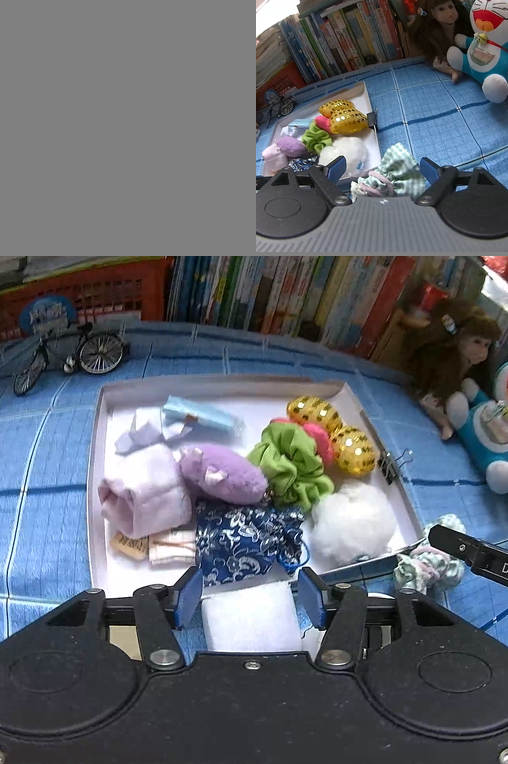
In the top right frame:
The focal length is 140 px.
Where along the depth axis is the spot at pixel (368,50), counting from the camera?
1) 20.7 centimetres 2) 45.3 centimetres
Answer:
2
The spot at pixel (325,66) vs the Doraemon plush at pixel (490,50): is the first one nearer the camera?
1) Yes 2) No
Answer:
2
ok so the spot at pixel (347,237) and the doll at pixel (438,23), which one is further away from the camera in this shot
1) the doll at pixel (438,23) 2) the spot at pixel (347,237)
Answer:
1
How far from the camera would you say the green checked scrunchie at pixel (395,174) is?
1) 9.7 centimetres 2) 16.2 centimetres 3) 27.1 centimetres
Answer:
2
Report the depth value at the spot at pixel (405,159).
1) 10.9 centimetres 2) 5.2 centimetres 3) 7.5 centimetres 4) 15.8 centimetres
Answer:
4
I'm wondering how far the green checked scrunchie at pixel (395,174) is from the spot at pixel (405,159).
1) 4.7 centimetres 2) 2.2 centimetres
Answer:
2
